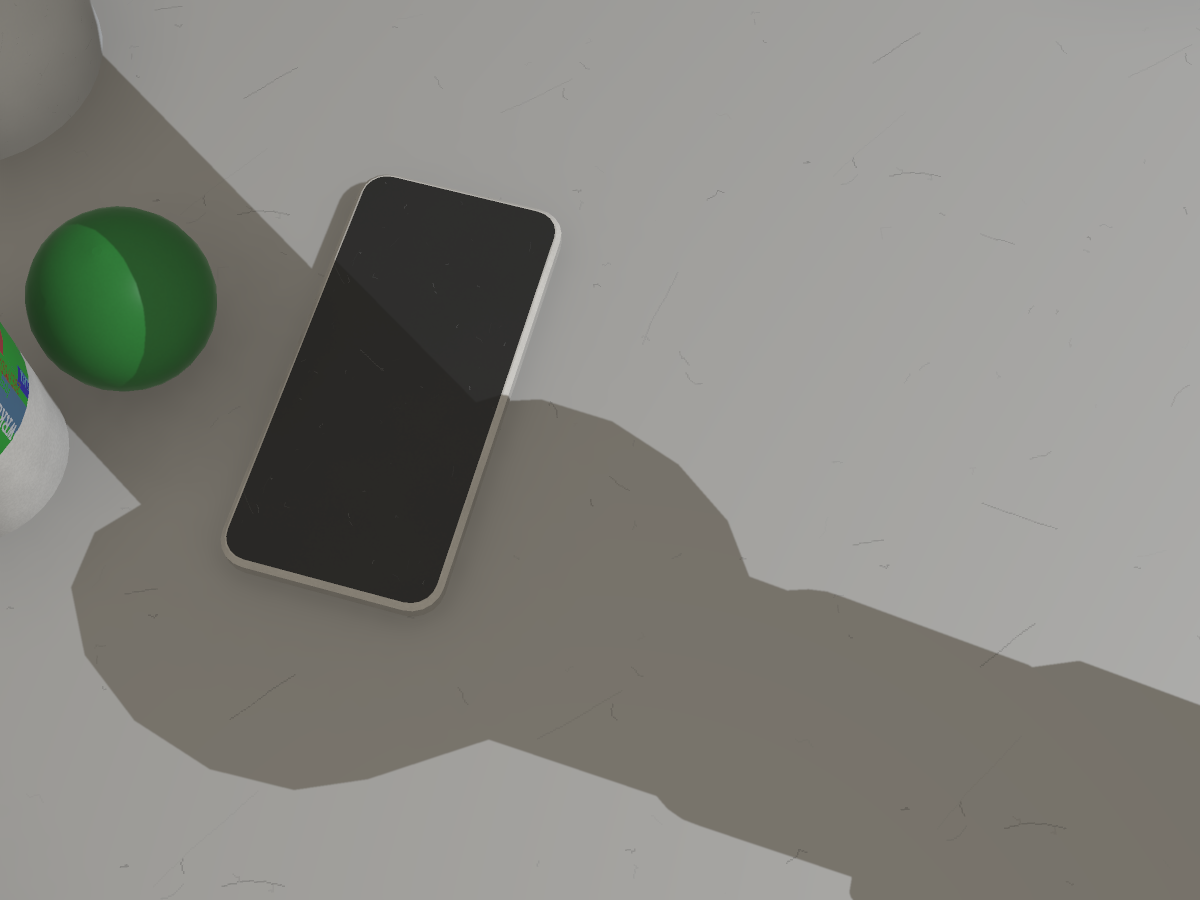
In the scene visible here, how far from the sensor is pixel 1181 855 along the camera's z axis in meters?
0.454

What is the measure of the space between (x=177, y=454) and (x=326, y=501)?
0.176ft

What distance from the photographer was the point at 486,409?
19.72 inches

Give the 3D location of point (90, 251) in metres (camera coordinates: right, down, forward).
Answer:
(-0.149, -0.058, 0.467)

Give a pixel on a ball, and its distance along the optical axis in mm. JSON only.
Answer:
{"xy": [121, 299], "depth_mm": 466}

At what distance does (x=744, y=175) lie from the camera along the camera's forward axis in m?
0.547

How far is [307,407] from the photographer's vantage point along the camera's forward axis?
1.643 ft

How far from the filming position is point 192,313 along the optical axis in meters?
0.480

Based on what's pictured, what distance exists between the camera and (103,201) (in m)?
0.541

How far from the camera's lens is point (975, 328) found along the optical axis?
52.3cm

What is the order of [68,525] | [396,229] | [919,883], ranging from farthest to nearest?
[396,229]
[68,525]
[919,883]

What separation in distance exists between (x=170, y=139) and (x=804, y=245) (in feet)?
0.724

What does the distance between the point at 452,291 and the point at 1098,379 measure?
211 millimetres

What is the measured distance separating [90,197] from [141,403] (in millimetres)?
82

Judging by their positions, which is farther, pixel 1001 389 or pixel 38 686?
pixel 1001 389

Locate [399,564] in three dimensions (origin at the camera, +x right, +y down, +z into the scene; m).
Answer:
(-0.060, 0.034, 0.479)

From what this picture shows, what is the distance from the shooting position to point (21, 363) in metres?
0.465

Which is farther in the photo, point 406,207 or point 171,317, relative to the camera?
point 406,207
